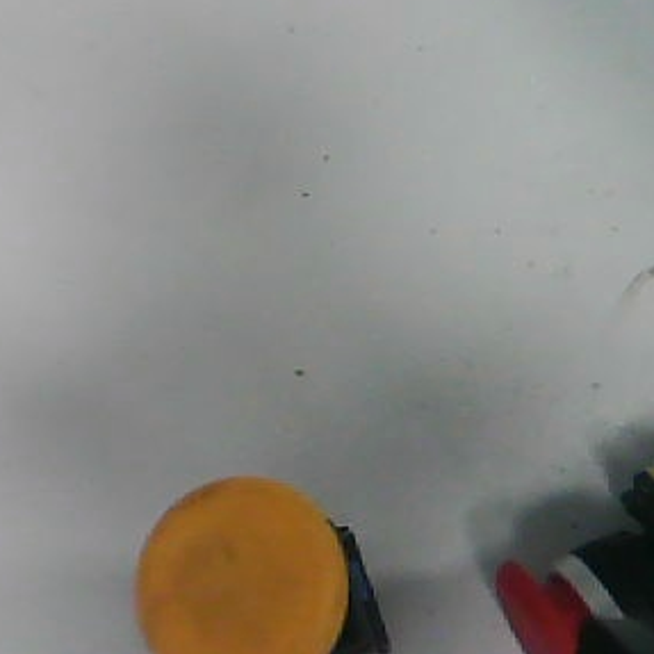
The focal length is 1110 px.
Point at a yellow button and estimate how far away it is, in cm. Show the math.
Pixel: (240, 570)
Edge pixels: (137, 589), (347, 589)
Size in the image = 347 - 137 = 210 px
Physical size ~ 3.6 cm
Depth = focal length * physical size / size in the image = 1110 * 3.6 / 210 = 19.0 cm
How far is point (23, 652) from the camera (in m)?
0.264
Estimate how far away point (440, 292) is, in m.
0.273
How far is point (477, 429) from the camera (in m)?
0.262
